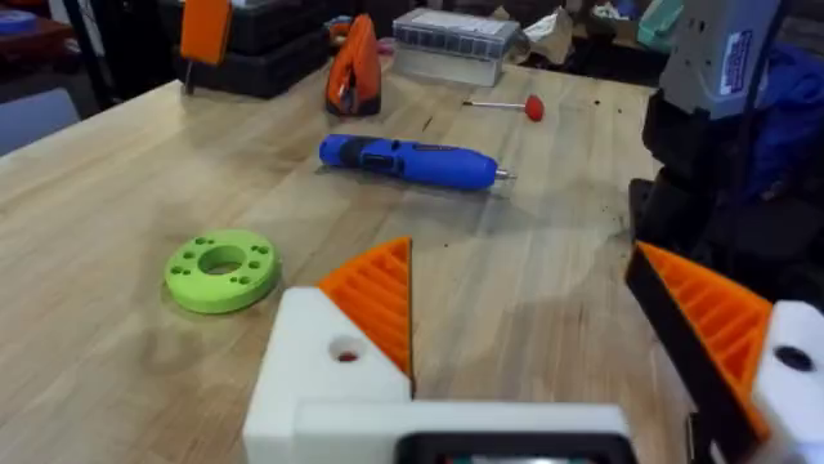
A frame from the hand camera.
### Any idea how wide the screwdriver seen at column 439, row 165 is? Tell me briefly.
Around 4.1 centimetres, I'd say.

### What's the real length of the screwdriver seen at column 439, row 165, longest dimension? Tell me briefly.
Around 23.4 centimetres long.

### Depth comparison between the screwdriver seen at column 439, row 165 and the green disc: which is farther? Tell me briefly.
I'd go with the screwdriver.

